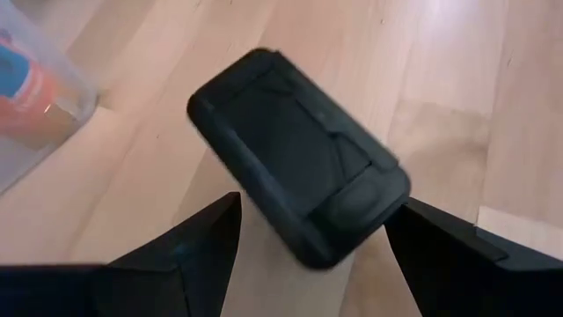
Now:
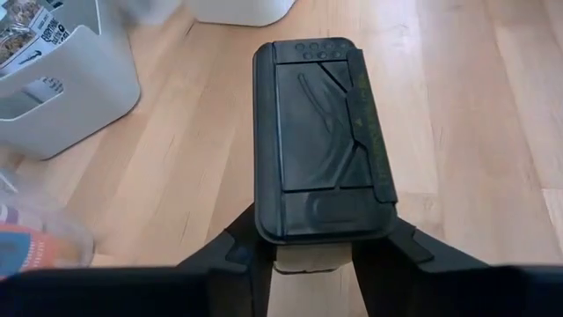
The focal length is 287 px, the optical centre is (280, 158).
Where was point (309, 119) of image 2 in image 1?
moved
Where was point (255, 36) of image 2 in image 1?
out of view
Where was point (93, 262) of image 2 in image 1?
[96, 113]
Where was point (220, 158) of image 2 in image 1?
[252, 33]
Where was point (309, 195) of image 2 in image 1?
moved
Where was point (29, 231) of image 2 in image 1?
[27, 57]
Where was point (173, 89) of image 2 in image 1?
out of view
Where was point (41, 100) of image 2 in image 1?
out of view
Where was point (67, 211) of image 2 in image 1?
[67, 57]
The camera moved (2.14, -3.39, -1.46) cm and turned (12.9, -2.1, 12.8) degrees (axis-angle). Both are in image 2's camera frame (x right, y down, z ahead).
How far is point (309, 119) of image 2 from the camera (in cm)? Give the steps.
Match in image 1: it moved, so can't triangulate
Estimated depth: about 7.3 cm
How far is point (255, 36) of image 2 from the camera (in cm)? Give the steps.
Match in image 1: out of view, so can't triangulate
Estimated depth: about 29.2 cm
